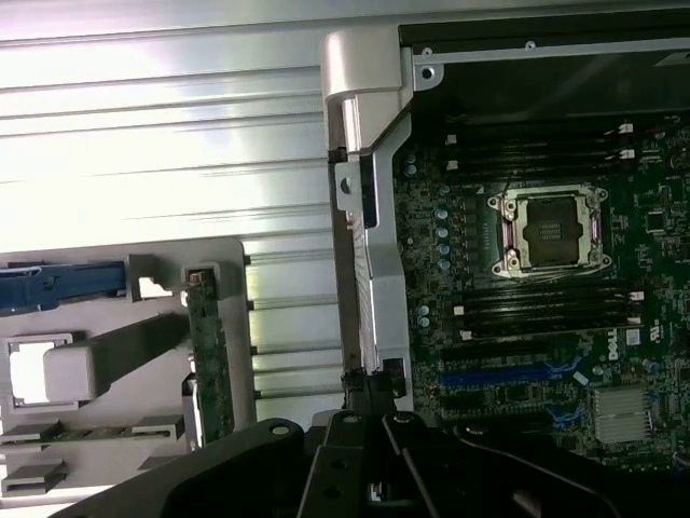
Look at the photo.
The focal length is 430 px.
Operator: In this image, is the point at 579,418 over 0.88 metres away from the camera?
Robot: No.
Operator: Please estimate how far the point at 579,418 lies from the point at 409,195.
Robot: 23.9 centimetres.
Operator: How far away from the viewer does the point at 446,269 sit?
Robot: 34.7 centimetres.
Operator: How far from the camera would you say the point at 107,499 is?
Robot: 7.5 centimetres.
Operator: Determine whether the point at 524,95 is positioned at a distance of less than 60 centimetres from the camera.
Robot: Yes.
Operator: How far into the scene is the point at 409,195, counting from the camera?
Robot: 35.1 centimetres.
